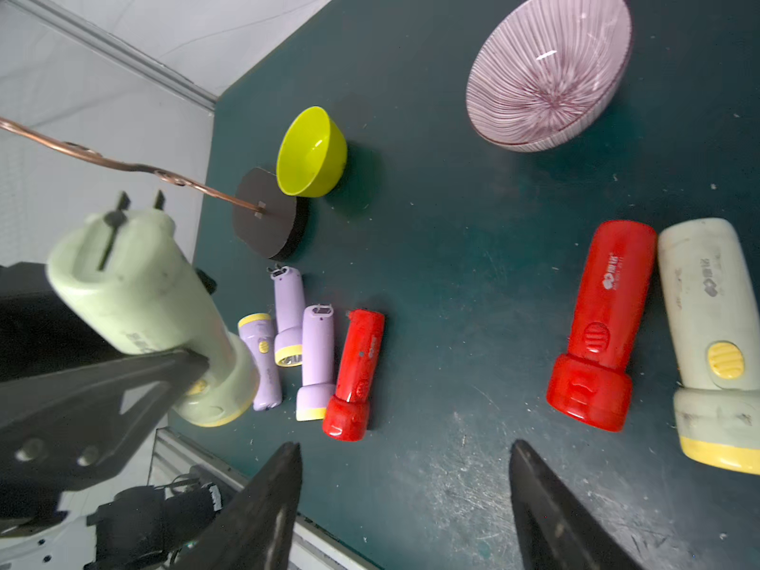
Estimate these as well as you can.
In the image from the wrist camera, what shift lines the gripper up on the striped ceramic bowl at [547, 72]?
right: 4.9 inches and up: 4.4 inches
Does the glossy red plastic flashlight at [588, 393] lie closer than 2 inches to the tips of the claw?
no
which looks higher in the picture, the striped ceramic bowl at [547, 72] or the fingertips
the striped ceramic bowl at [547, 72]
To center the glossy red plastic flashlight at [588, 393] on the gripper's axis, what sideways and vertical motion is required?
right: 4.4 inches and down: 2.2 inches
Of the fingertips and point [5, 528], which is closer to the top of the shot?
the fingertips
